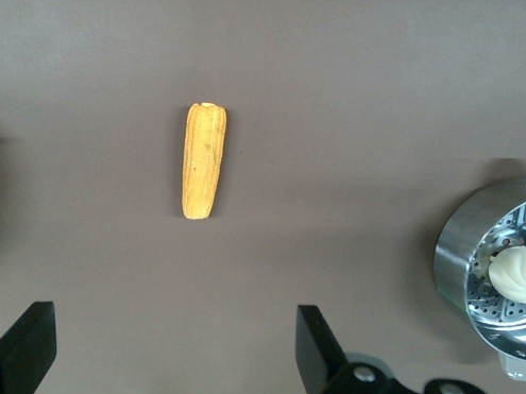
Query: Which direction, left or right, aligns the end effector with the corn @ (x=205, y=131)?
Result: right
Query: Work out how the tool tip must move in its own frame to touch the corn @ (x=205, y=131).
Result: right 1.3 cm; up 6.1 cm; forward 36.9 cm
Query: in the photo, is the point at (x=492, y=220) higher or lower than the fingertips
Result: higher
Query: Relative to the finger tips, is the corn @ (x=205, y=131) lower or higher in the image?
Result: higher
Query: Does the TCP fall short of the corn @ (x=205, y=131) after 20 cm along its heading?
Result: yes
